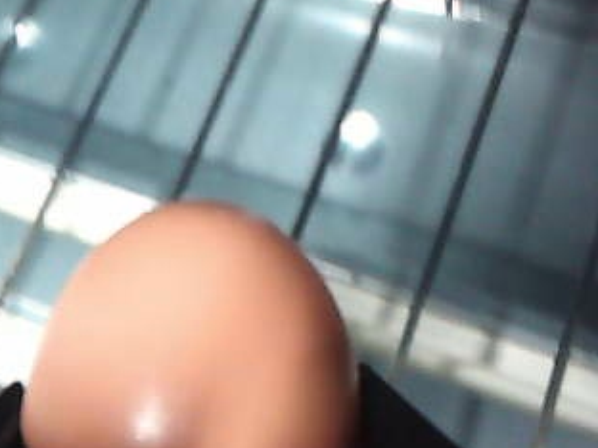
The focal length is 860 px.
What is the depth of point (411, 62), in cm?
22.3
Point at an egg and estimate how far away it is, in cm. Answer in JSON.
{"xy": [190, 412], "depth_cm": 9.4}
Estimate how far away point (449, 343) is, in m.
0.174
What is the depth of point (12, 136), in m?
0.214
